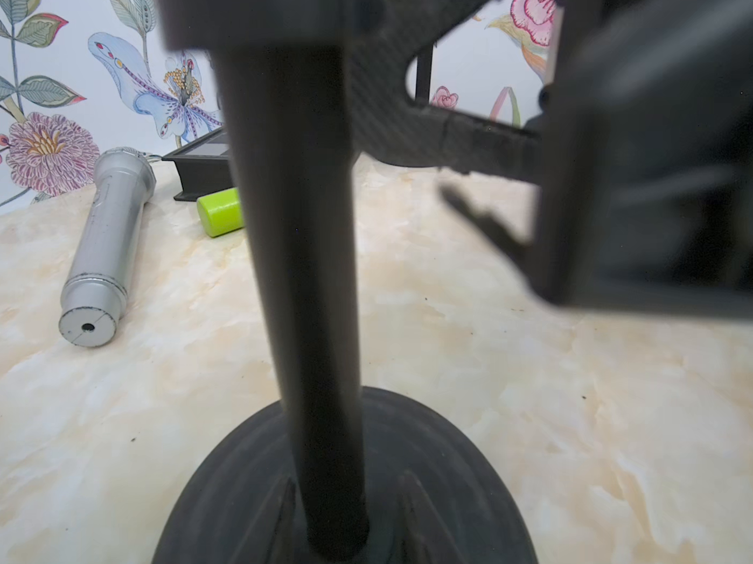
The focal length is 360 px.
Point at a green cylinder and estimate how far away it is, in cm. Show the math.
Position in the image: (221, 217)
Edge pixels: (215, 193), (226, 232)
Span in the image = sqrt((226 - 215)^2 + (232 - 193)^2) = 41 px
Actual span: about 3.0 cm
Distance = focal length * actual span / span in the image = 360 * 3.0 / 41 = 26.3 cm
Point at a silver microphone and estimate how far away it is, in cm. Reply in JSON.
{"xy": [95, 291], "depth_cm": 19.7}
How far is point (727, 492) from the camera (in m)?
0.128
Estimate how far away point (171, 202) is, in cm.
35.8
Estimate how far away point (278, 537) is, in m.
0.074
